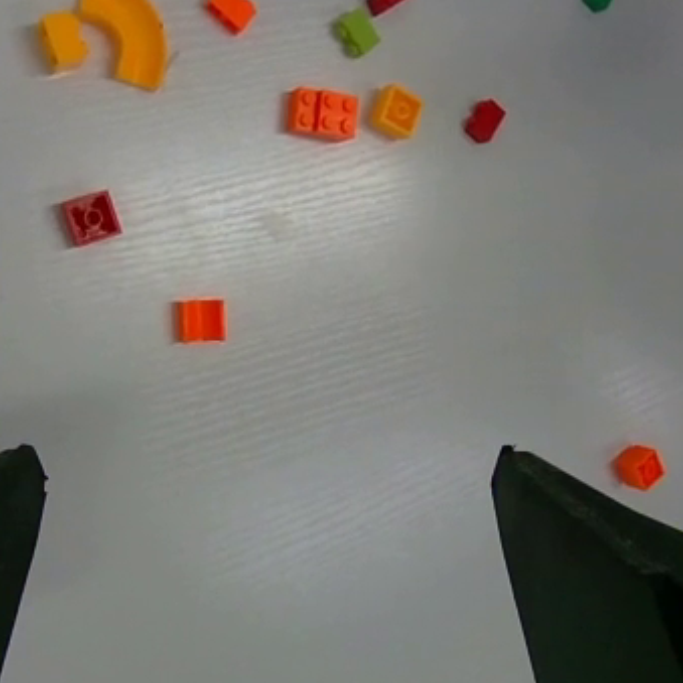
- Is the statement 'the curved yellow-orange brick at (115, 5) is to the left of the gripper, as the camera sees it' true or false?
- true
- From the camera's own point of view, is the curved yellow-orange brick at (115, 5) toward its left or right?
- left
